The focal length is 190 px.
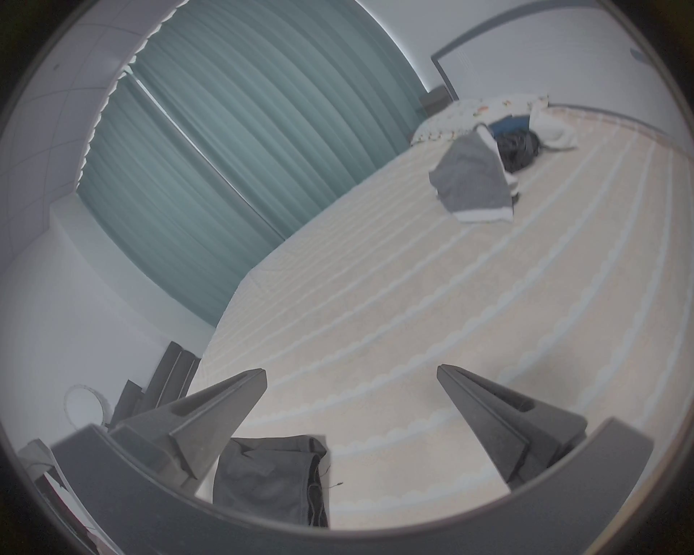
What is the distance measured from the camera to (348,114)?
1.12 meters

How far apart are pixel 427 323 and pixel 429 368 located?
0.07 meters

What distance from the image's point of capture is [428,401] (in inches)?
7.33

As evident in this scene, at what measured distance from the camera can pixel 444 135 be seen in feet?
2.37

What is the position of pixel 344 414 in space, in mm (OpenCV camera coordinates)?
(-3, 198, 235)

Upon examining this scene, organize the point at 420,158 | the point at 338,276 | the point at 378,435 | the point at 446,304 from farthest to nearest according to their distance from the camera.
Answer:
the point at 420,158 → the point at 338,276 → the point at 446,304 → the point at 378,435

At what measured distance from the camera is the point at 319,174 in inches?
53.48

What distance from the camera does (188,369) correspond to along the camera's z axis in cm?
158.1

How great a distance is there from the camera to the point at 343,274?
0.49 metres

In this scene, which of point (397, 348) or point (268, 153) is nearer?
point (397, 348)

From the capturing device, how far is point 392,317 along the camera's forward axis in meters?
0.30

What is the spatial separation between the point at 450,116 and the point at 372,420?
45.22 inches

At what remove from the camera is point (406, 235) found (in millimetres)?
431

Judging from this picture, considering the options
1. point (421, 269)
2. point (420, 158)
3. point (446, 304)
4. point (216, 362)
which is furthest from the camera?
point (420, 158)

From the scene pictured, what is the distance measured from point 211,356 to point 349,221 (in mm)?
869

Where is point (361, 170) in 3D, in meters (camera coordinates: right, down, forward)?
(0.117, -0.860, 1.372)

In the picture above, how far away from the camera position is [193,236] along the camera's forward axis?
4.751ft

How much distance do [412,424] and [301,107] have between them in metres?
1.70

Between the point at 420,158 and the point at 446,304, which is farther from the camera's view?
the point at 420,158

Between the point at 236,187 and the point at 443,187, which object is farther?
the point at 236,187

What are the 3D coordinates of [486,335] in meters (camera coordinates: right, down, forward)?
(0.172, 0.070, 0.192)

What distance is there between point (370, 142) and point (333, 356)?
1.52 meters

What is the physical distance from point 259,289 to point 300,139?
3.722 feet
